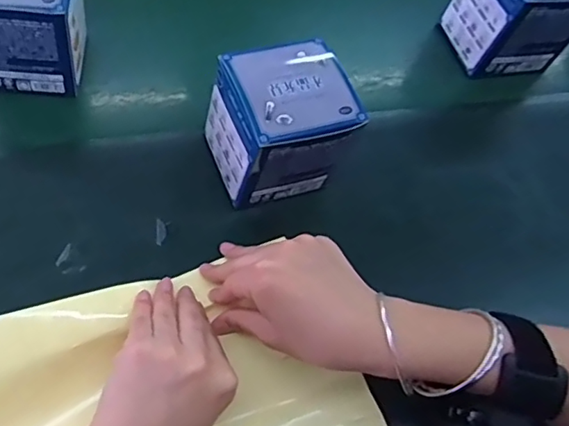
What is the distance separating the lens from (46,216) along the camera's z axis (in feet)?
1.29

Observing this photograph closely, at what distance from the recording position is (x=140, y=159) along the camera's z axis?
1.468ft

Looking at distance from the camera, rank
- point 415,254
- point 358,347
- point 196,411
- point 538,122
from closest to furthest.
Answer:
1. point 196,411
2. point 358,347
3. point 415,254
4. point 538,122

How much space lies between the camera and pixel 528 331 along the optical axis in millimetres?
357

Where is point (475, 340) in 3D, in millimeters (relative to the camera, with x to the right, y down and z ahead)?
(105, 73, 346)

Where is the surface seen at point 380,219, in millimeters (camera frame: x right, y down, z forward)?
(76, 5, 490)

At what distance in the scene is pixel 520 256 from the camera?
48.6 cm

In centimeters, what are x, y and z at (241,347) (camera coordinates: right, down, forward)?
(-3.3, 9.7, 40.0)

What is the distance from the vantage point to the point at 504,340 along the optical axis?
348 millimetres

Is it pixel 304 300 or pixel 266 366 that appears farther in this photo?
pixel 266 366

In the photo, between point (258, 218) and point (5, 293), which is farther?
point (258, 218)

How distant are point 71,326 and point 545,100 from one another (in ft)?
1.62

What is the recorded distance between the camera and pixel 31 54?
40.8 centimetres

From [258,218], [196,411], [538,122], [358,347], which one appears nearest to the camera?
[196,411]

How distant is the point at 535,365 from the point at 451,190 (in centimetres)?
19.2

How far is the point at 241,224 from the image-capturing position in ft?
1.41

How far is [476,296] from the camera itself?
1.565 feet

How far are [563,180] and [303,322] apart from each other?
301 mm

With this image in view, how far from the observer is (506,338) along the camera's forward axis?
34.9 cm

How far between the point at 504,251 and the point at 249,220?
20.8 cm

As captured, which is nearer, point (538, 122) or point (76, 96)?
point (76, 96)

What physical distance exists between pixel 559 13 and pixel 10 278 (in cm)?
50.0

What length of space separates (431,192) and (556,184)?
3.93 inches
